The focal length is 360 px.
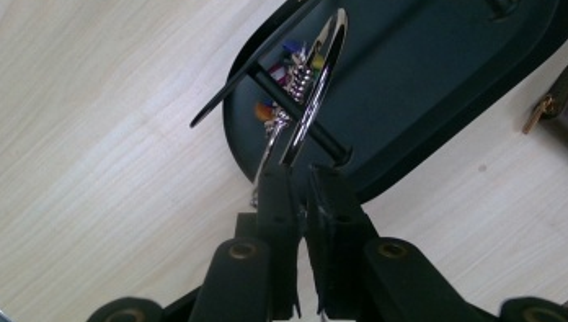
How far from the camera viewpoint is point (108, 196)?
0.949 ft

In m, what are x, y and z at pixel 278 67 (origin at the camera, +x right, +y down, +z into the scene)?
(-0.005, -0.071, 0.272)

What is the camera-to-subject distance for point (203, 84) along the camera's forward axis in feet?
0.919

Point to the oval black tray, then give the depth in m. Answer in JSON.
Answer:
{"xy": [441, 80], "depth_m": 0.290}

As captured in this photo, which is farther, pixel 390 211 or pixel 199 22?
pixel 390 211

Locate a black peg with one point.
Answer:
(327,141)

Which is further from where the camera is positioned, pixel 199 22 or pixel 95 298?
pixel 95 298

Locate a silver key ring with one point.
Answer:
(310, 90)

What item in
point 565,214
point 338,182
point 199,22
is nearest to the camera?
point 338,182

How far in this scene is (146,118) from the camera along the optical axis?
0.281 metres

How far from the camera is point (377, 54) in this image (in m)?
0.283

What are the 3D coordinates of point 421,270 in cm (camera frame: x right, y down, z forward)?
(2.5, 2.0, 6.5)

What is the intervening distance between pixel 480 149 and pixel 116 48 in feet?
1.002

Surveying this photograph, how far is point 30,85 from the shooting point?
271 millimetres

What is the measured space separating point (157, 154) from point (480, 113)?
261mm

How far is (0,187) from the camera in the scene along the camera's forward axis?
0.926 feet

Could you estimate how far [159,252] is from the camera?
0.300m

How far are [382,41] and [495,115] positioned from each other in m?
0.112

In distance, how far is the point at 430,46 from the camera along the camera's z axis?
28.4 cm

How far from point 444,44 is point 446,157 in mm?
90
